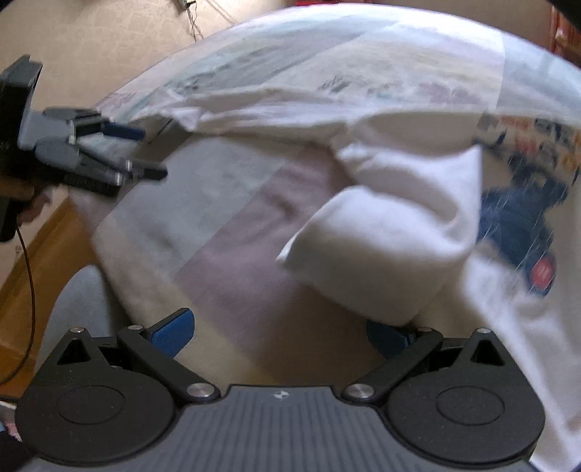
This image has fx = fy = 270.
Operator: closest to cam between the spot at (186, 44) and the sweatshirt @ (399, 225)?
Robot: the sweatshirt @ (399, 225)
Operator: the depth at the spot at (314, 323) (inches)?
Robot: 6.4 inches
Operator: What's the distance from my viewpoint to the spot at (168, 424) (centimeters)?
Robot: 4.4 centimeters
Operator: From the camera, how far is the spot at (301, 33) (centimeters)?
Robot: 56.7 centimeters
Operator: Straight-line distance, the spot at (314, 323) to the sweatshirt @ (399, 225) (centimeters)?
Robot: 8.2 centimeters
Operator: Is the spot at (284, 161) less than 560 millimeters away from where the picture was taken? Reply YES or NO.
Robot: YES
